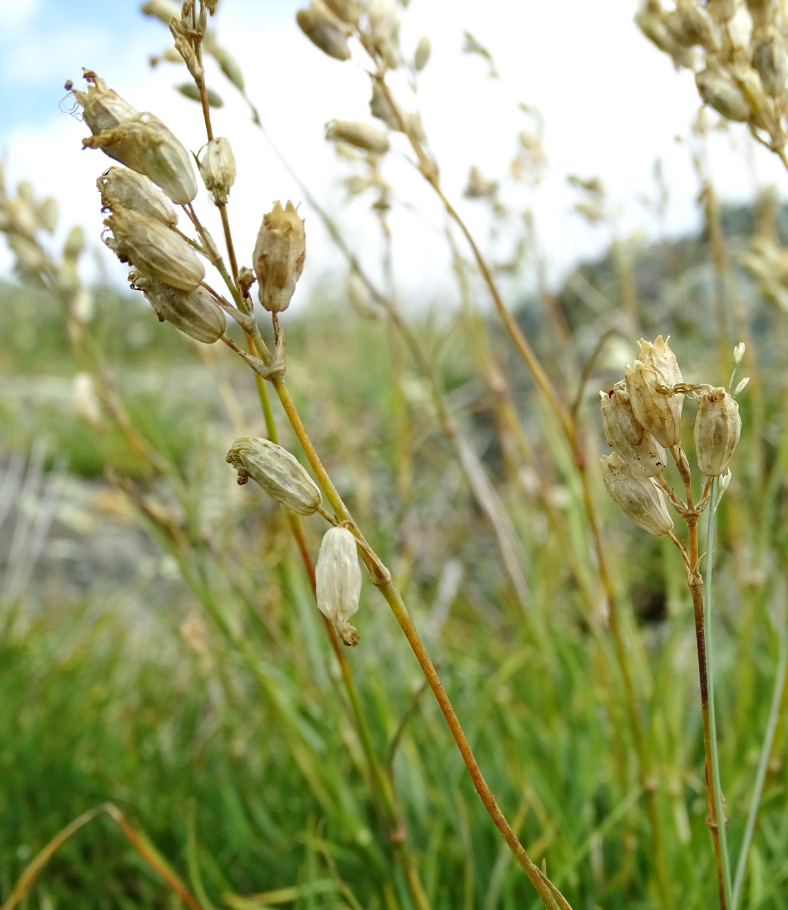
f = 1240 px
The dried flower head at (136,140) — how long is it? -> The span of the dried flower head at (136,140) along its longest direction is 1.8 cm.
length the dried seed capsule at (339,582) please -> Along its longest axis, the dried seed capsule at (339,582) measures 1.3 cm.
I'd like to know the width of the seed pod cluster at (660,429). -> Measured across, the seed pod cluster at (660,429) comes to 1.5 cm.
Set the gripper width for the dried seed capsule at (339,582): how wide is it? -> From the image, the width of the dried seed capsule at (339,582) is estimated at 0.5 cm.
